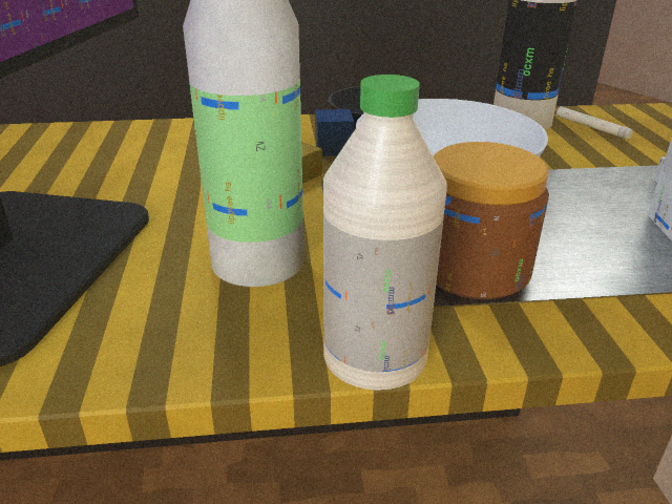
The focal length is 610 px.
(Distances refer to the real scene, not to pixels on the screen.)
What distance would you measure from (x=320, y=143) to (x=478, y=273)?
0.30 meters

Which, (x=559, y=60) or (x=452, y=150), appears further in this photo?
(x=559, y=60)

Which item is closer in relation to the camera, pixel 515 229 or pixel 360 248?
pixel 360 248

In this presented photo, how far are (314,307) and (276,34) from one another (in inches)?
7.51

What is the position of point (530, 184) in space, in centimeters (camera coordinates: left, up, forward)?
(-13.1, 4.6, 41.1)

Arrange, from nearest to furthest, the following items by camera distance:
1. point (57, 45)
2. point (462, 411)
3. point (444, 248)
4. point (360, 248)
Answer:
point (360, 248)
point (462, 411)
point (444, 248)
point (57, 45)

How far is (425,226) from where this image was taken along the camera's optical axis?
32.5 cm

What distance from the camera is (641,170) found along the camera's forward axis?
2.157 feet

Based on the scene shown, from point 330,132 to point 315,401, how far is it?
37.2cm

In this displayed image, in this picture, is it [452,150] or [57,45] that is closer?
[452,150]

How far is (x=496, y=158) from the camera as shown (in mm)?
446

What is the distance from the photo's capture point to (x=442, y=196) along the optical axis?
327mm

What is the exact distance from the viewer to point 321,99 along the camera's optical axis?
1023 mm

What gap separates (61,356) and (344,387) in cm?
18.9

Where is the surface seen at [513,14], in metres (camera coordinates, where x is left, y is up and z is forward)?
(-0.206, 0.275, 0.707)

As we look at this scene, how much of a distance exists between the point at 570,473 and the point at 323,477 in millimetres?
549

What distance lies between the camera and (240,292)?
46.5cm

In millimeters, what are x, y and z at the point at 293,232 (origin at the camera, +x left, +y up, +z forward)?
(32, 15, 466)

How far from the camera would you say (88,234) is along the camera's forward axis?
0.52m

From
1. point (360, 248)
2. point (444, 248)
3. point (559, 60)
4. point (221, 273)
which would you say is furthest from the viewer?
point (559, 60)

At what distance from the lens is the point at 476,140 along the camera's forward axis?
2.217ft

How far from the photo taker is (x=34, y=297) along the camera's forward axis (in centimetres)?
44.1

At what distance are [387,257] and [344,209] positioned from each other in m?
0.04
